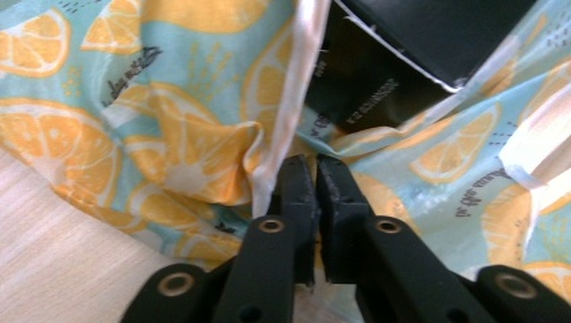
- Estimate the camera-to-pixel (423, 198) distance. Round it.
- Around 10 centimetres.
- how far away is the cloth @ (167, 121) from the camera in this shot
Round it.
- Around 8 centimetres.
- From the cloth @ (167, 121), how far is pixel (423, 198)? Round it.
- Around 8 centimetres.
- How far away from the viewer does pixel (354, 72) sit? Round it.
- Around 9 centimetres.
